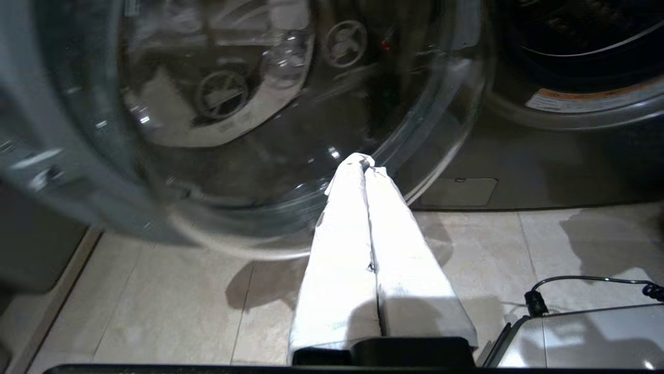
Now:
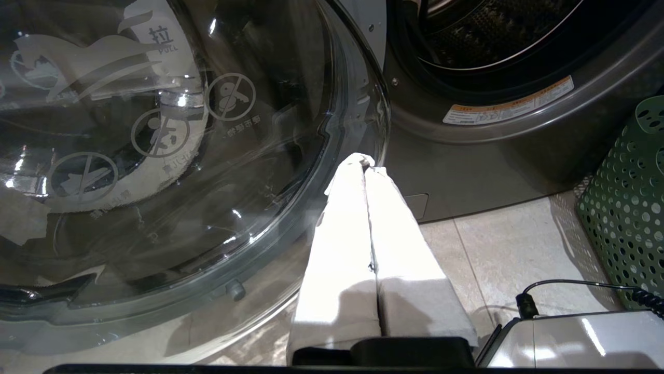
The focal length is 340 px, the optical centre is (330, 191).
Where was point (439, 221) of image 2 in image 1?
[502, 211]
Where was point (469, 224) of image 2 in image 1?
[534, 219]
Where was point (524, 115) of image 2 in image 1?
[619, 107]
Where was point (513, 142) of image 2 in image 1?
[599, 135]
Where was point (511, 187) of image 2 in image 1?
[587, 186]
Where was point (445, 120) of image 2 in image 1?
[528, 104]
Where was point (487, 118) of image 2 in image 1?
[575, 106]
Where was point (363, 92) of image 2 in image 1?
[460, 56]
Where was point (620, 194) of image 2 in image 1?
out of view
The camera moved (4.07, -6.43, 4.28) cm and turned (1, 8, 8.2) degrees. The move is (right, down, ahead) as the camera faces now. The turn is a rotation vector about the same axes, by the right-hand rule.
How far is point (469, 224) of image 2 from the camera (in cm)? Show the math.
In image 1: (534, 219)
Lens distortion: small
Without the rotation = (534, 219) rotated by (-1, -8, -8.2) degrees = (476, 199)
Shift in y = 199 - 224 = -25 px
Pixels from centre = 199 - 191 = 8 px
Depth = (focal length × move down - pixels from centre × move ahead) / shift = (340 × (-6.43) - 8 × 4.28) / (-25) = (-2186.2 - 34.24) / (-25) = -2220.44 / (-25) = 88.8 cm
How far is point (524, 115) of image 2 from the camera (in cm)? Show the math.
In image 1: (619, 107)
Lens distortion: small
Without the rotation = (619, 107) rotated by (-1, -8, -8.2) degrees = (532, 88)
Shift in y = 88 - 115 = -27 px
Pixels from centre = 88 - 191 = -103 px
Depth = (focal length × move down - pixels from centre × move ahead) / shift = (340 × (-6.43) - (-103) × 4.28) / (-27) = (-2186.2 - (-440.84)) / (-27) = -1745.36 / (-27) = 64.6 cm
